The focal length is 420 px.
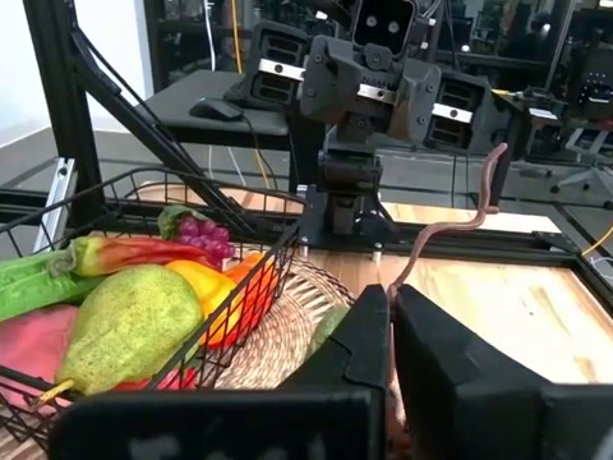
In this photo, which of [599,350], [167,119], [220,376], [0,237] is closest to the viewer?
[220,376]

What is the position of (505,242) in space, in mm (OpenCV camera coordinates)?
(320, 19, 632)

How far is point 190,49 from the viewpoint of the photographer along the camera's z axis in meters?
3.472

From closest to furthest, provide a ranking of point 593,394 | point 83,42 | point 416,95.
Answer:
point 593,394 → point 416,95 → point 83,42

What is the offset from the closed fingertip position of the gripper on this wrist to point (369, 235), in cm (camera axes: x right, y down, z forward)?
(7.2, -1.0, 50.1)

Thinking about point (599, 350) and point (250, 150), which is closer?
point (599, 350)

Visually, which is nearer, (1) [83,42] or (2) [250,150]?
(1) [83,42]

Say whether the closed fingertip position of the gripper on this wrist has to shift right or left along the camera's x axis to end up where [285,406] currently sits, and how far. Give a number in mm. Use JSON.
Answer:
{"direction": "left", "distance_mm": 25}

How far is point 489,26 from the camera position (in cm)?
306.6

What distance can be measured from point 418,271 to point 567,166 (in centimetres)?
326.9

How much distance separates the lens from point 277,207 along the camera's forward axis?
0.708m

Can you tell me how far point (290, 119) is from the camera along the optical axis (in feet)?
3.043

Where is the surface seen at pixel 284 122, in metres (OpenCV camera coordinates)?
(-0.049, -0.250, 0.969)

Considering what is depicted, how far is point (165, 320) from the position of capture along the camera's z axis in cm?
27.4

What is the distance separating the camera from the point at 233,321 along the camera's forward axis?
0.356m

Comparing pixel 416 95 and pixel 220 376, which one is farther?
pixel 220 376

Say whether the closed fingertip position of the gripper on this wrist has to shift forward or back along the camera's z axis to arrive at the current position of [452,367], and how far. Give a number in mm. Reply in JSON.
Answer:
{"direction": "back", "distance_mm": 46}

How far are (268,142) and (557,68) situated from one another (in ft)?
10.302

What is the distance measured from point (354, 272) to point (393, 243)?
8.5 cm

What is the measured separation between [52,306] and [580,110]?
226.6cm

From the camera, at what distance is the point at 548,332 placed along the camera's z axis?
468 millimetres

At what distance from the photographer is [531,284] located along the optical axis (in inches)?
21.73

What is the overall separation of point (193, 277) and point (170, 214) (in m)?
0.169

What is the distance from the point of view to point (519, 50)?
3.084 metres

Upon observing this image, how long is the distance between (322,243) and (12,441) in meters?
0.380

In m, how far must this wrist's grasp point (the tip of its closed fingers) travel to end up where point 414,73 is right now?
0.223

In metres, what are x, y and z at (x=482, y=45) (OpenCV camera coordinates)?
(1.395, -1.469, 3.127)
